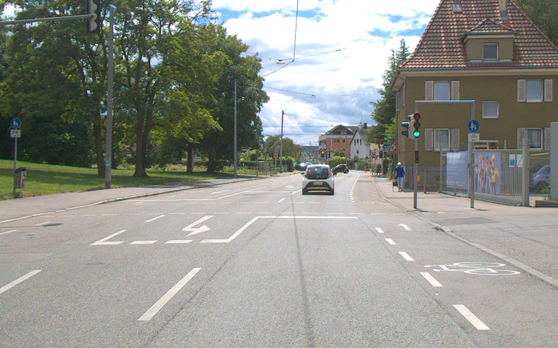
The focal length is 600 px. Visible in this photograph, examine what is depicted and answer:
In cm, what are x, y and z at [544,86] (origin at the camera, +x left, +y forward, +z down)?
(-1576, 3507, -498)

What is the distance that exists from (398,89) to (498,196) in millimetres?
19797

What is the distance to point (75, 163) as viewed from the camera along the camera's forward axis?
7502 cm

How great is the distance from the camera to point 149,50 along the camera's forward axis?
43929 mm

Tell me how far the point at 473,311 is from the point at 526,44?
3408cm

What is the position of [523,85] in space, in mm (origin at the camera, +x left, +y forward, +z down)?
(-14543, 35204, -5050)

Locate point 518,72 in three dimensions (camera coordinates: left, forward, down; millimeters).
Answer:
(-14150, 34894, -5716)

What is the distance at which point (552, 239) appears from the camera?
38.8ft

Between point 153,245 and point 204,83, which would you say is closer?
point 153,245

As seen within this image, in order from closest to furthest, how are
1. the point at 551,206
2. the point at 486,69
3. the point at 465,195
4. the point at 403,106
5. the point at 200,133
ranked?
the point at 551,206
the point at 465,195
the point at 486,69
the point at 403,106
the point at 200,133

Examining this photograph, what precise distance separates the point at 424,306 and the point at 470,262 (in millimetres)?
3348

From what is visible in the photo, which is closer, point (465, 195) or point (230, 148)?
point (465, 195)

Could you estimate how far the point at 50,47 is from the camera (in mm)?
41294

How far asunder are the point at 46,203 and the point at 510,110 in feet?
85.1

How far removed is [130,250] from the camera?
38.1 ft

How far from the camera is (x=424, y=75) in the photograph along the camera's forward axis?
35.7 m

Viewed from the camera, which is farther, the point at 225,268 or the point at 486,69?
the point at 486,69

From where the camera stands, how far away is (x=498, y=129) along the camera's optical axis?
3552 centimetres

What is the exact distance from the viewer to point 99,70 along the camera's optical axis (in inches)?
1976

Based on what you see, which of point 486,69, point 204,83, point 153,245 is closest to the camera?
point 153,245

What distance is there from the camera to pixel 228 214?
19728mm

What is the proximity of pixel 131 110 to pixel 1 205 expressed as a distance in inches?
825

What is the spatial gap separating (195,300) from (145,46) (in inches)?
1563
